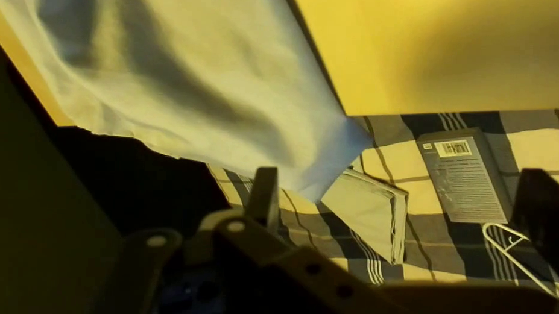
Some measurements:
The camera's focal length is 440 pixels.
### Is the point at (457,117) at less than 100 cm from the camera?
Yes.

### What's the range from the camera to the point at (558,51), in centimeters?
Approximately 14.6 cm.

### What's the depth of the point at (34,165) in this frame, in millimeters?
Approximately 2444 mm.

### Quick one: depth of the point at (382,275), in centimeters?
Approximately 105.9 cm.

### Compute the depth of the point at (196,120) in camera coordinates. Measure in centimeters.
Approximately 24.6 cm.

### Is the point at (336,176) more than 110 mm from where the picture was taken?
Yes.

